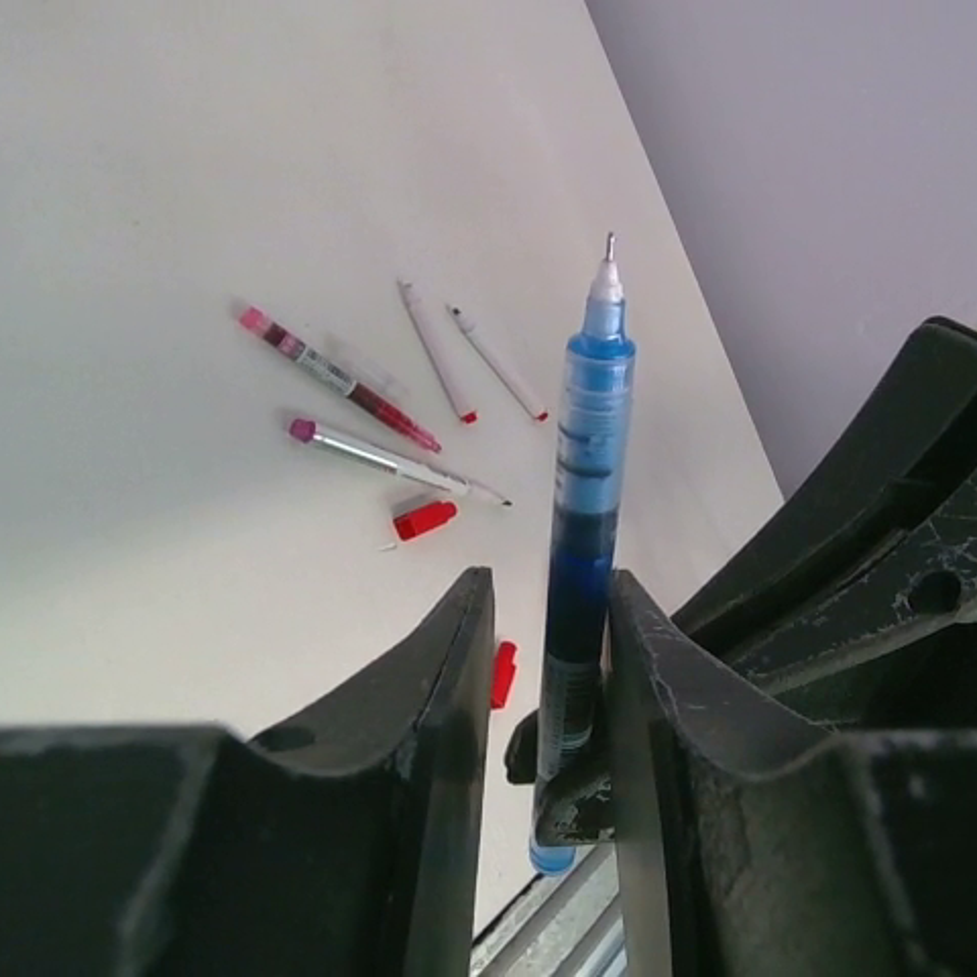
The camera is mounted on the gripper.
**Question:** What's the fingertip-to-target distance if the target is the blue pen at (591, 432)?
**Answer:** 50 millimeters

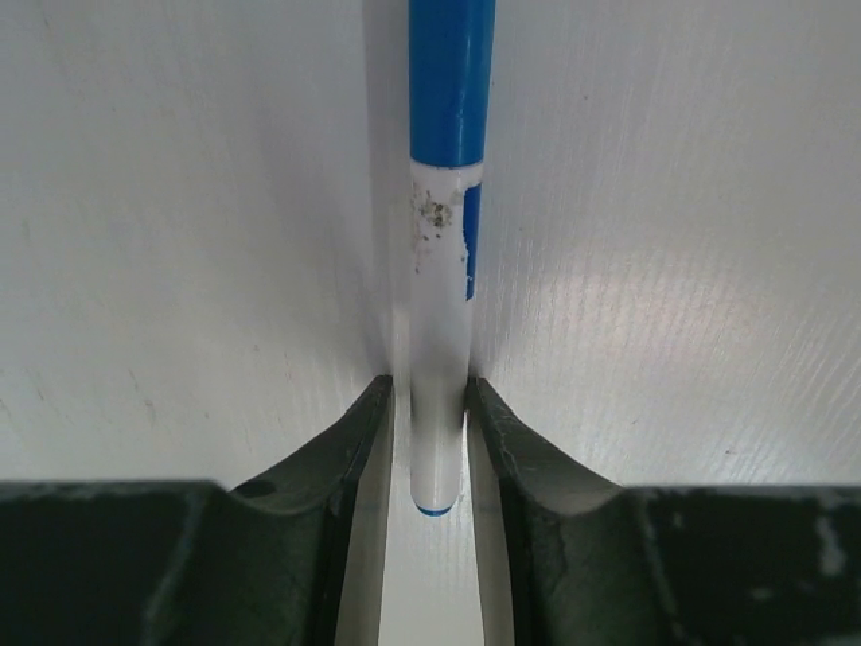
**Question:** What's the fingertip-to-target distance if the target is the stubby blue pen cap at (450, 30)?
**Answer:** 92 millimeters

